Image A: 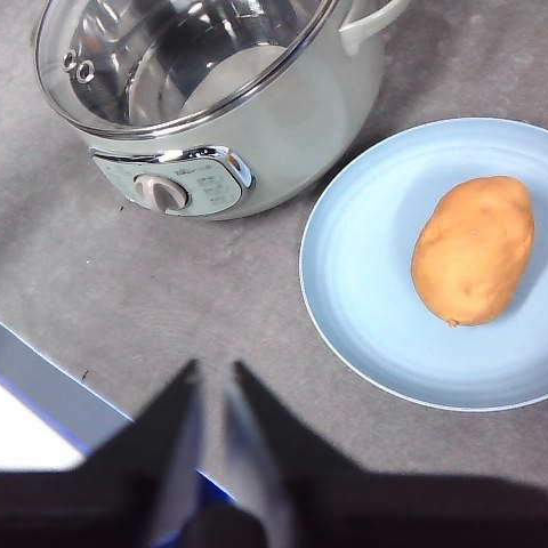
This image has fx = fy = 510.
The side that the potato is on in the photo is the right.
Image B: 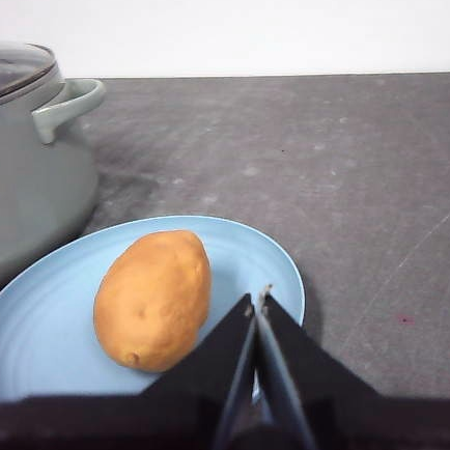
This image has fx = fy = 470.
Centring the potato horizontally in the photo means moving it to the right.
